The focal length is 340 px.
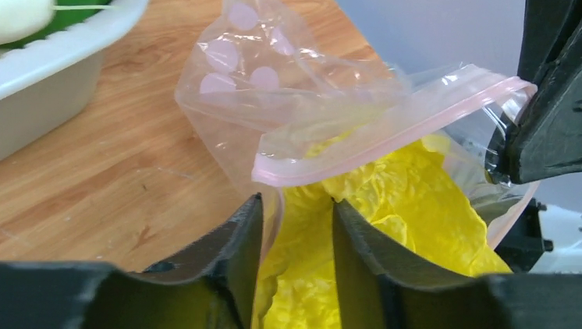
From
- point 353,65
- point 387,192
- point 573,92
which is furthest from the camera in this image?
point 353,65

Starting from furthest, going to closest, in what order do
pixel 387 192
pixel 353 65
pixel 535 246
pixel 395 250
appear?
pixel 353 65, pixel 535 246, pixel 387 192, pixel 395 250

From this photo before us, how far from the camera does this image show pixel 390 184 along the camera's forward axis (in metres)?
0.154

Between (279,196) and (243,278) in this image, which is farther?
(279,196)

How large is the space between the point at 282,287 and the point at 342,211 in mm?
52

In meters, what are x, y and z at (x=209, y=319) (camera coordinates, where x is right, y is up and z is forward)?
(-0.015, -0.028, 0.062)

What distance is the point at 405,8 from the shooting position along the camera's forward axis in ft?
2.019

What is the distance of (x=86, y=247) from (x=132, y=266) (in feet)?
0.124

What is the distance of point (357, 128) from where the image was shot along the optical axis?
129 mm

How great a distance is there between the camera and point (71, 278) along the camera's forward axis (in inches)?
1.34

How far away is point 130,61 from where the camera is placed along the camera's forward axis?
36.1 cm

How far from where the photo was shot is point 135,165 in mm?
320

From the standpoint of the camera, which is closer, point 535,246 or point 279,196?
point 279,196

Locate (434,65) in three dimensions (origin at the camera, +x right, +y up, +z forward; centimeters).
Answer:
(27.5, 19.1, 63.7)

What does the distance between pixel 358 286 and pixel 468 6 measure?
0.622m

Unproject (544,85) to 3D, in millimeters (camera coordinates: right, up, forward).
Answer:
(88, 28, 114)

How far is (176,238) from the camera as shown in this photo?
1.025 feet

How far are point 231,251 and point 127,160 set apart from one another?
27.1 cm

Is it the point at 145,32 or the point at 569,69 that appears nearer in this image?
the point at 569,69

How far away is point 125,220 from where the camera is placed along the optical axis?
0.297m

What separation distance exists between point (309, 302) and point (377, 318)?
91 mm

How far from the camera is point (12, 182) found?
26.8 centimetres

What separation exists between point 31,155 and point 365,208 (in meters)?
0.281
